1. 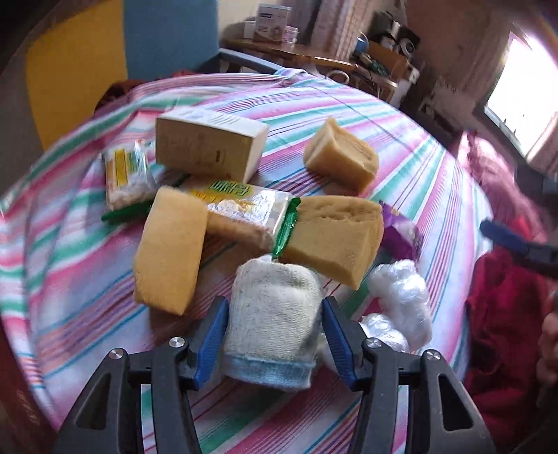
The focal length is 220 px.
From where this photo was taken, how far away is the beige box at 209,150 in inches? 6.4
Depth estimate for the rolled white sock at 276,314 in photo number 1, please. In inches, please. 4.0
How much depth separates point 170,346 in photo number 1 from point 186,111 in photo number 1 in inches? 3.6
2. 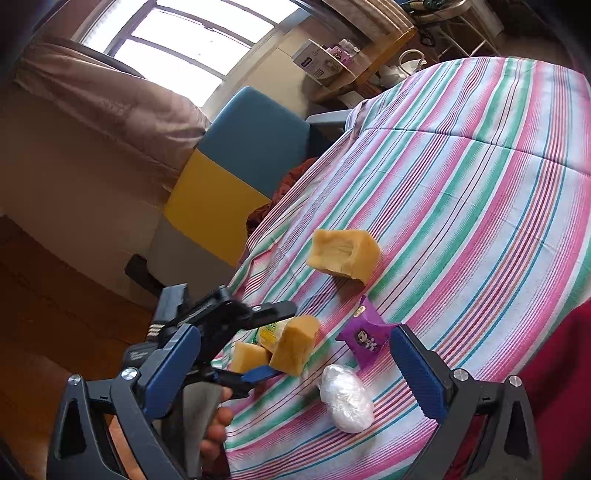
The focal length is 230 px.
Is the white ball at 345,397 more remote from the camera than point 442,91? no
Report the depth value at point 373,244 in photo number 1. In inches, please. 5.6
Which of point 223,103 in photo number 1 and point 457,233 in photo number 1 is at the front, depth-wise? point 457,233 in photo number 1
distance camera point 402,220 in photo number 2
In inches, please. 9.9
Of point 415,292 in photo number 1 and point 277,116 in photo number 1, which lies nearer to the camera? point 415,292 in photo number 1
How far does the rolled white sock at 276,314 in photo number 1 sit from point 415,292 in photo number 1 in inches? 4.1
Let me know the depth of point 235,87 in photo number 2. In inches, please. 37.7
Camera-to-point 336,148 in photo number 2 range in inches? 19.8
